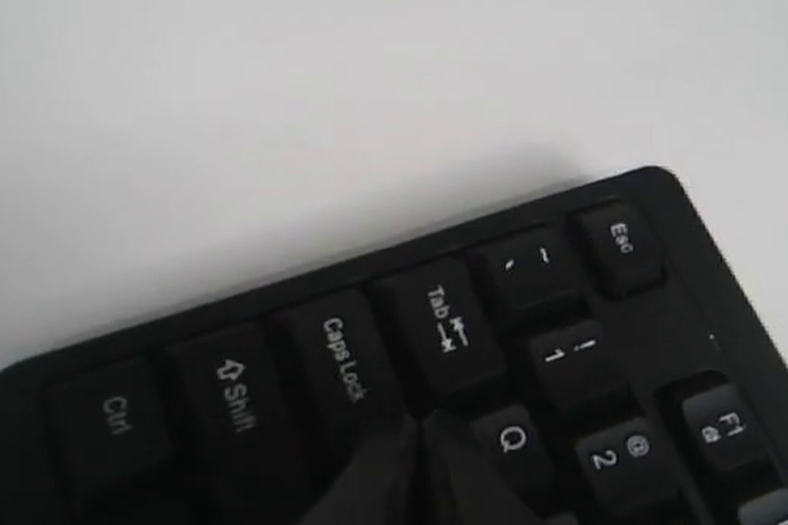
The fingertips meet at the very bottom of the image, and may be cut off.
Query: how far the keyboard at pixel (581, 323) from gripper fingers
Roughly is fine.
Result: 0.04 m
